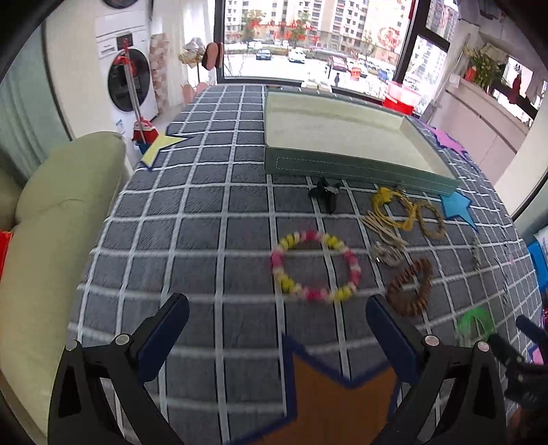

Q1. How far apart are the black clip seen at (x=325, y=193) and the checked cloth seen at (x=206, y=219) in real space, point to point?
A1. 11.7 cm

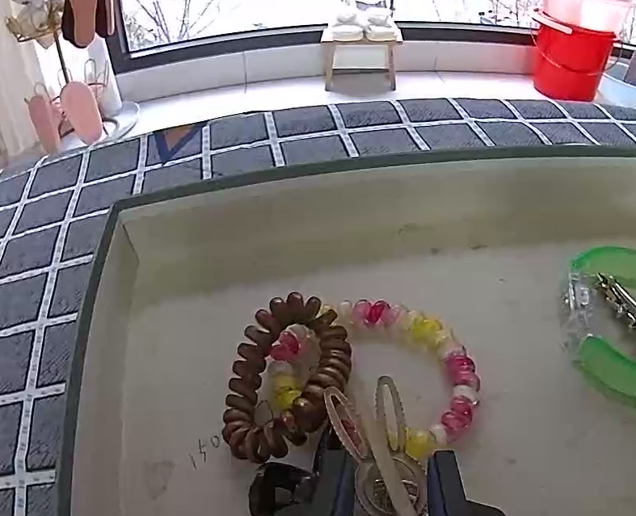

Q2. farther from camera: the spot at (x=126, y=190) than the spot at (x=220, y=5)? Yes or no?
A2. no

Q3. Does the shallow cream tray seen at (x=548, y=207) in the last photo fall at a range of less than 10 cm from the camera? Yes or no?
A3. no

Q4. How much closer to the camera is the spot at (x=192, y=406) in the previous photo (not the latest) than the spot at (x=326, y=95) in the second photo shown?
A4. 162.3 cm

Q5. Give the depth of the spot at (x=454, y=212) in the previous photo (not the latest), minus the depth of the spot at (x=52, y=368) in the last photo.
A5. 4.2 cm

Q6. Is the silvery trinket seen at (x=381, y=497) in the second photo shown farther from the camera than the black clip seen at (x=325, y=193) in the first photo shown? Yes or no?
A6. no

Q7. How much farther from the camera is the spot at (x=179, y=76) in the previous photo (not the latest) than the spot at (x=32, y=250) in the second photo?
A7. 104.9 cm

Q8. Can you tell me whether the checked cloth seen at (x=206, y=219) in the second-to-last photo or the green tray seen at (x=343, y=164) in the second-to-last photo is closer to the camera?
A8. the checked cloth

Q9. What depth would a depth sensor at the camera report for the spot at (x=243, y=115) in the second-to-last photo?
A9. 31.0 cm

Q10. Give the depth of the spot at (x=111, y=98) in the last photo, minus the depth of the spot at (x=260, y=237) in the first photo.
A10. 152.1 cm

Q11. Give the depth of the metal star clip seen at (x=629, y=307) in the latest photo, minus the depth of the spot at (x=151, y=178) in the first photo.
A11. -3.5 cm

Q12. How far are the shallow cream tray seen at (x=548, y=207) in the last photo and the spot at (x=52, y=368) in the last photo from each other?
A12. 24.5 cm

